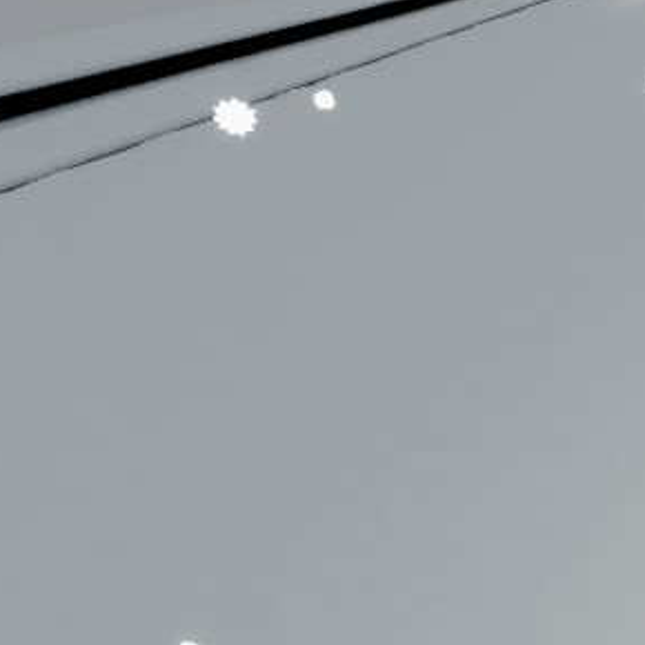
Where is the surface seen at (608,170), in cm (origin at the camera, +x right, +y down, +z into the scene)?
(252, -133, 586)

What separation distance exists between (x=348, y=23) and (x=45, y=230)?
3474 millimetres

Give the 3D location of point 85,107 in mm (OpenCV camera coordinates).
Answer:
(-1333, -1246, 4161)

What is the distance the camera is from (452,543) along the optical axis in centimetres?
314

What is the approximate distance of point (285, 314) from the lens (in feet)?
12.1

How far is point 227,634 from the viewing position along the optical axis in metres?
2.69

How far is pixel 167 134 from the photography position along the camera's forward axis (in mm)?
4338

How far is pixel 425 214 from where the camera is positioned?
15.0 ft

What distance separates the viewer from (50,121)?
3980 mm

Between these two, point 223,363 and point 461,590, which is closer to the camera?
point 461,590

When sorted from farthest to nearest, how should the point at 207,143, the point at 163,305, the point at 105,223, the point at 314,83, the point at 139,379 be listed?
the point at 314,83
the point at 207,143
the point at 105,223
the point at 163,305
the point at 139,379

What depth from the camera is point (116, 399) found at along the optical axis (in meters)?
3.14

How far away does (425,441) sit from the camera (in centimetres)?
343

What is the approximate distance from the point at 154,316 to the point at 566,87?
17.3 feet

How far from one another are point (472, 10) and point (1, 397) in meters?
6.28

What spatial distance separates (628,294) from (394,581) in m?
2.77

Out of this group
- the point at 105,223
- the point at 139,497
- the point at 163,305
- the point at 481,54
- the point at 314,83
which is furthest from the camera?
the point at 481,54

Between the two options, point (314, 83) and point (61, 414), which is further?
point (314, 83)

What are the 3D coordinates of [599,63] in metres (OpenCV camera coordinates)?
(3.25, -3.03, 7.65)

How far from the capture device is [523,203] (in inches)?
200

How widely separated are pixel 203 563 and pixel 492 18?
6694 millimetres

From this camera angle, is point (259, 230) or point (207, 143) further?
point (207, 143)

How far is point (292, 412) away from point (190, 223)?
124 centimetres
